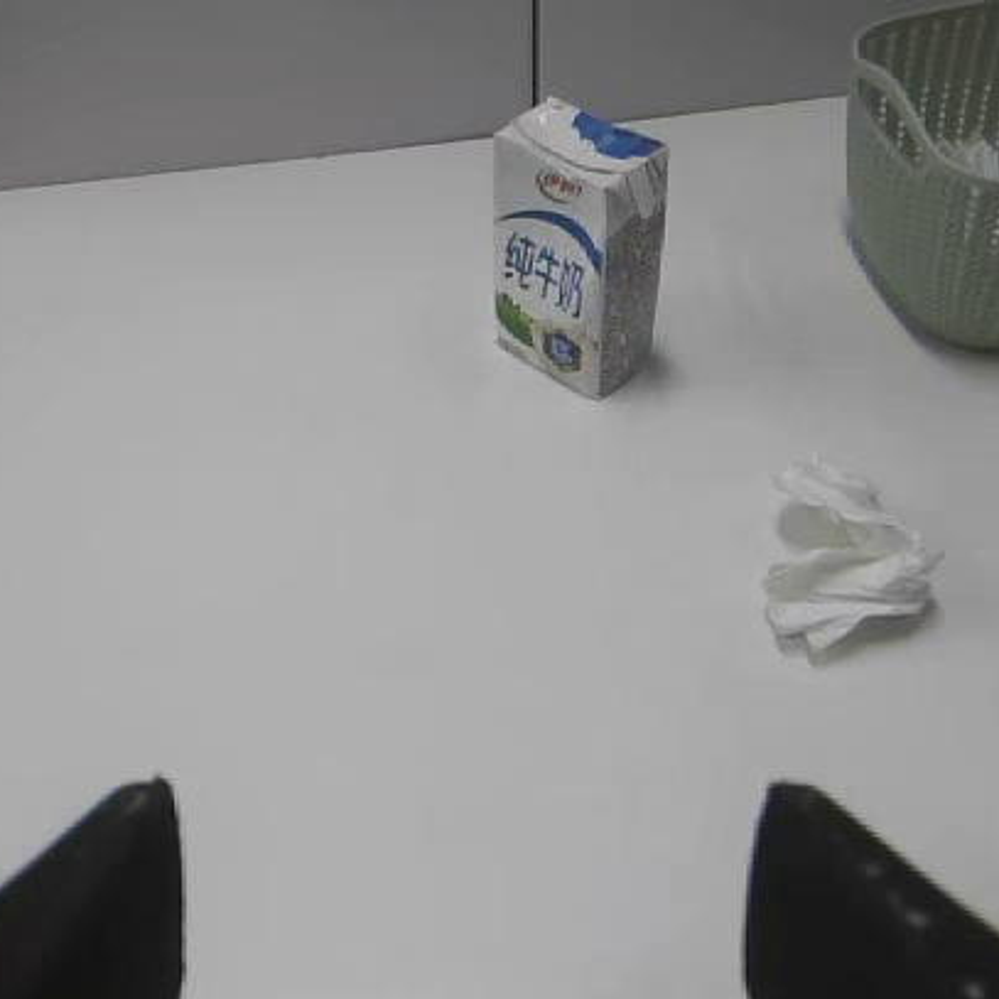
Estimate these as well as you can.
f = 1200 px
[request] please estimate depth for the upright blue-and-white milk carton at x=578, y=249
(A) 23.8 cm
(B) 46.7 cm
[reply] B
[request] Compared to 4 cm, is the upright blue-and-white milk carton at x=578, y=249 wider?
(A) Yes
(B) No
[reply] A
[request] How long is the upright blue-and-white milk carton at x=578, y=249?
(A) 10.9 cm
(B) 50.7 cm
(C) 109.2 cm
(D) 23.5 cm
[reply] A
